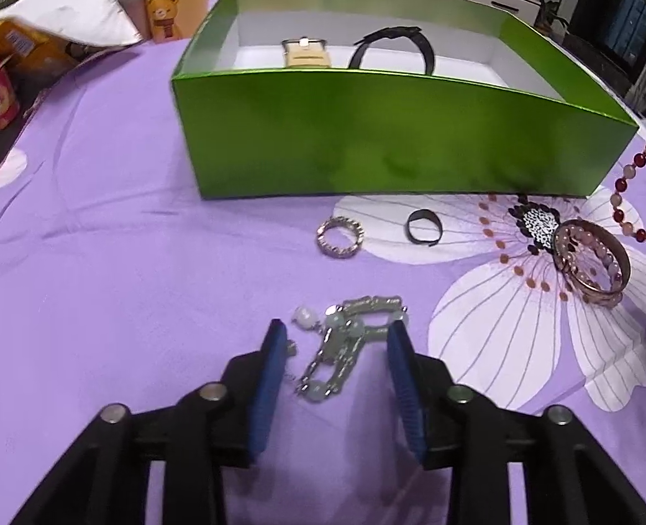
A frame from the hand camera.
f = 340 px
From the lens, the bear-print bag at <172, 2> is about 251 mm away.
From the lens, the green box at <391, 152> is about 156 mm away.
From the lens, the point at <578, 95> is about 189 mm away.
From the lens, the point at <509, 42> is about 255 mm away.
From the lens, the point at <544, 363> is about 136 mm away.
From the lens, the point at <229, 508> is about 99 mm away.
